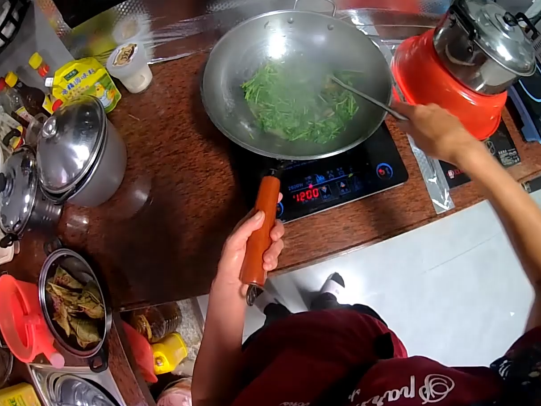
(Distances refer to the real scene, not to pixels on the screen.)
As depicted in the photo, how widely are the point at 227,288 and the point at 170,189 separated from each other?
0.301 meters

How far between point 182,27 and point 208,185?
0.401 meters

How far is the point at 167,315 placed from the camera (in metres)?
0.992

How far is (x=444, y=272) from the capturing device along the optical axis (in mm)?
1270

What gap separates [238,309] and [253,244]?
9.3cm

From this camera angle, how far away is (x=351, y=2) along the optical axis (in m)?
0.722

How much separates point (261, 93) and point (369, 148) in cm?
24.7

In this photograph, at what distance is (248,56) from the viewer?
0.537m

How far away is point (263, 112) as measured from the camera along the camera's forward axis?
0.523 meters

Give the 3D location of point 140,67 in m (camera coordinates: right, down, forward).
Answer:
(-0.340, -0.322, 0.569)

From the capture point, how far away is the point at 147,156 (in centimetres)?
57.7

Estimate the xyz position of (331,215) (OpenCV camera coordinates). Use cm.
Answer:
(12.1, 2.5, 53.8)

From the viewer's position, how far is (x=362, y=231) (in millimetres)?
527

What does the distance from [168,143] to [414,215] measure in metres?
0.566

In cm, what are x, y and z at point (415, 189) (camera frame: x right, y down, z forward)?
(31.7, -2.9, 54.3)

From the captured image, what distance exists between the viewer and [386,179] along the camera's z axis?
0.507 metres

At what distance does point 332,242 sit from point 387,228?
119mm

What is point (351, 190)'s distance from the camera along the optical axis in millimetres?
501
